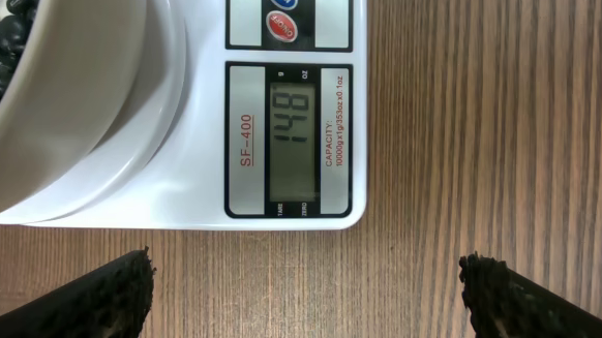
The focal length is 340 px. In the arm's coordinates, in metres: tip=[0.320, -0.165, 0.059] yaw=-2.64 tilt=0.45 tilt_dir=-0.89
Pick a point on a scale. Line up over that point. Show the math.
Scale: pixel (231, 151)
Spot straight below the gripper: (324, 227)
Gap right in the picture: about -0.041 m
Gap up in the picture: about 0.033 m
Picture right, in the arm's axes = (cos(yaw), sin(yaw)) = (cos(-2.64), sin(-2.64)) = (-0.877, -0.481)
Picture up, in the arm's axes = (-sin(yaw), cos(yaw)) = (0.481, -0.877)
Move = gap right * picture right + gap up * picture up = -0.041 * (-0.877, -0.481) + 0.033 * (0.481, -0.877) = (0.052, -0.009) m
New position = tip + move = (0.320, -0.165) + (0.052, -0.009) = (0.372, -0.174) m
Distance to move = sqrt(0.052^2 + (-0.009)^2) = 0.053 m
Lined up before the move (within 0.02 m)? 0.053 >= 0.02, so no
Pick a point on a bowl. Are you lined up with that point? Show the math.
Bowl: pixel (70, 85)
Spot straight below the gripper: (324, 227)
Gap right in the picture: about -0.055 m
Gap up in the picture: about 0.048 m
Picture right, in the arm's axes = (cos(yaw), sin(yaw)) = (cos(-2.64), sin(-2.64)) = (-0.877, -0.481)
Picture up, in the arm's axes = (-sin(yaw), cos(yaw)) = (0.481, -0.877)
Move = gap right * picture right + gap up * picture up = -0.055 * (-0.877, -0.481) + 0.048 * (0.481, -0.877) = (0.071, -0.016) m
New position = tip + move = (0.320, -0.165) + (0.071, -0.016) = (0.391, -0.181) m
Distance to move = sqrt(0.071^2 + (-0.016)^2) = 0.073 m
Lined up (within 0.02 m)? 0.073 >= 0.02, so no
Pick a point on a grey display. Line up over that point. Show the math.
Grey display: pixel (291, 95)
Spot straight below the gripper: (324, 227)
Gap right in the picture: about -0.015 m
Gap up in the picture: about 0.057 m
Picture right, in the arm's axes = (cos(yaw), sin(yaw)) = (cos(-2.64), sin(-2.64)) = (-0.877, -0.481)
Picture up, in the arm's axes = (-sin(yaw), cos(yaw)) = (0.481, -0.877)
Move = gap right * picture right + gap up * picture up = -0.015 * (-0.877, -0.481) + 0.057 * (0.481, -0.877) = (0.041, -0.043) m
New position = tip + move = (0.320, -0.165) + (0.041, -0.043) = (0.361, -0.208) m
Distance to move = sqrt(0.041^2 + (-0.043)^2) = 0.059 m
Lined up before the move (within 0.02 m)? 0.059 >= 0.02, so no
